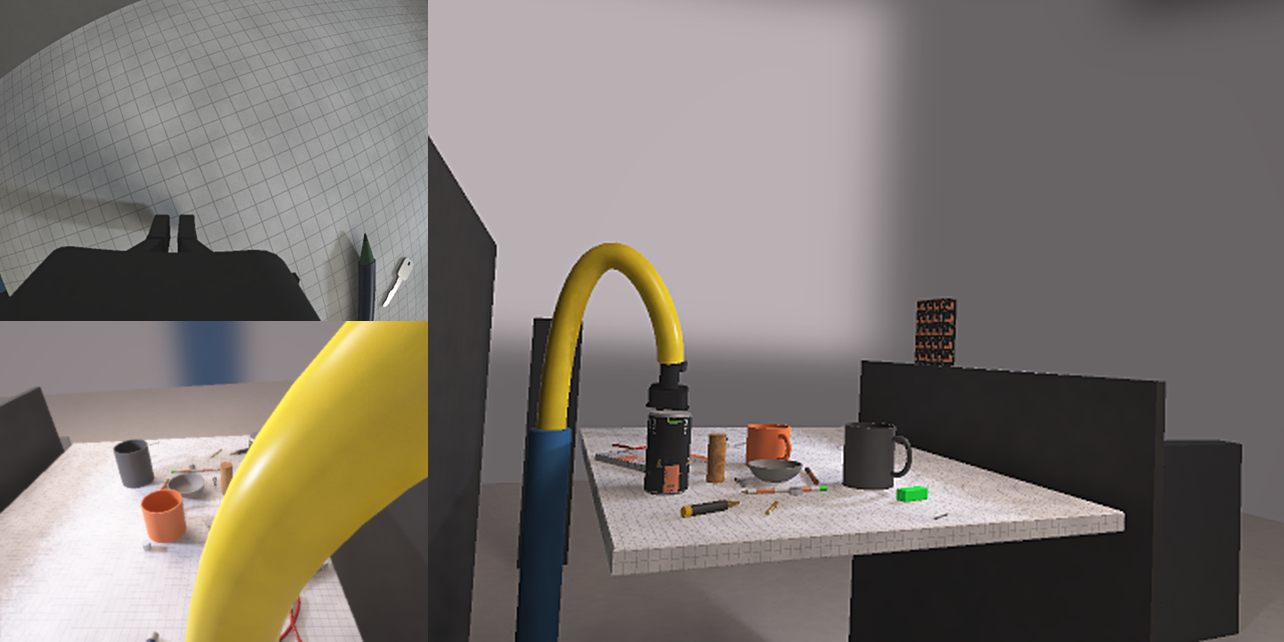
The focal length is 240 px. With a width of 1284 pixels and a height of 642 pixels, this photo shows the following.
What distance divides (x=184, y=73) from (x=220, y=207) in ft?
0.331

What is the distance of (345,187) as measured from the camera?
16.3 centimetres

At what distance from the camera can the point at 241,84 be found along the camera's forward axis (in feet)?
0.556

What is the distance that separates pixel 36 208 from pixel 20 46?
5.511 feet

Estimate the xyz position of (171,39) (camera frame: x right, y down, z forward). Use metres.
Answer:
(-0.033, -0.099, 0.173)

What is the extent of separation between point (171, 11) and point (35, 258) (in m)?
0.244

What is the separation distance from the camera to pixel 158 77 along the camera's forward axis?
16.8cm

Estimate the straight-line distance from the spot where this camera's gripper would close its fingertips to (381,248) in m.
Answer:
0.172

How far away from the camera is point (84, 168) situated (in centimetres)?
15.7

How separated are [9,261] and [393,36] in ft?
1.488

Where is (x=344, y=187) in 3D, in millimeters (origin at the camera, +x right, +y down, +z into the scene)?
(101, 21, 163)

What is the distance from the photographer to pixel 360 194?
163mm

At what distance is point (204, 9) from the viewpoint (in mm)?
178

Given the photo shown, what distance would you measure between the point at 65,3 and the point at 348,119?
5.861ft

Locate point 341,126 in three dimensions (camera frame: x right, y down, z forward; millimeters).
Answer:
(103, -27, 169)

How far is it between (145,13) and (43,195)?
17.9cm

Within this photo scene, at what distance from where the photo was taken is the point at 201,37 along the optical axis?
174 millimetres

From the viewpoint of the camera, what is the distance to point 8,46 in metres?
1.072

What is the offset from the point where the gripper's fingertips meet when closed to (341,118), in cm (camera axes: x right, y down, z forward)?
(12.8, -7.6, 2.5)

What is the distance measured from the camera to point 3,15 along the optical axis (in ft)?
3.650

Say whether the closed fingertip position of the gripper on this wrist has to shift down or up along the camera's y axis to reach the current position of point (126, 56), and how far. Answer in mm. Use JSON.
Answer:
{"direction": "up", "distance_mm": 128}
